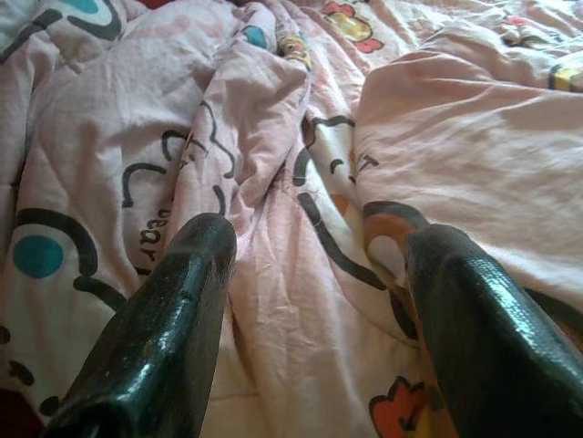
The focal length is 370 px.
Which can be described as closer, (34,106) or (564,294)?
(564,294)

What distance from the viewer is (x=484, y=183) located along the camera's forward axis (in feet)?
0.79

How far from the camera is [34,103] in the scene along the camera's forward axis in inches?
9.09

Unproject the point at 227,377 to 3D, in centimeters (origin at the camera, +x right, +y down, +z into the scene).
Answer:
(-3.9, 9.9, 22.7)

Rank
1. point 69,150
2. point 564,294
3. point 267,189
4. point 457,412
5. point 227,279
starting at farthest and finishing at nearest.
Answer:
1. point 267,189
2. point 69,150
3. point 564,294
4. point 227,279
5. point 457,412

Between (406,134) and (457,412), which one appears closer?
(457,412)

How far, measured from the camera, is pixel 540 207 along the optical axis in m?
0.23

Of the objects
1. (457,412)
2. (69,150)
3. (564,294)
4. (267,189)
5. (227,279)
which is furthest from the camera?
(267,189)

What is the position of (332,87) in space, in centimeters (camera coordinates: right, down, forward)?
(4.3, -13.6, 38.2)

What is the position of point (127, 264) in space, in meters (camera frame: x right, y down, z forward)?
(-0.105, 0.030, 0.237)

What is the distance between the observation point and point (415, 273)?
0.314 ft

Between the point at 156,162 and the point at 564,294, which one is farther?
the point at 156,162

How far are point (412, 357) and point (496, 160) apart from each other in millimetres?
144

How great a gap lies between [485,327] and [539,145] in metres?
0.25

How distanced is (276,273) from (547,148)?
0.20 meters

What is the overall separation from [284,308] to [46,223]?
157 mm

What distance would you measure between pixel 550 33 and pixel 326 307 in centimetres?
63.4

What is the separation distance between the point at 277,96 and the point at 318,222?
0.417 ft

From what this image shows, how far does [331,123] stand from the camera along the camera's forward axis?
13.70 inches

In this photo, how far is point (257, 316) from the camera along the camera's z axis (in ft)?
0.76

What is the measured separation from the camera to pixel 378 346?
22.9 centimetres

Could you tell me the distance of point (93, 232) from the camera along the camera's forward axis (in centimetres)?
23.2

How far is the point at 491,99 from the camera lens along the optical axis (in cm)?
27.9
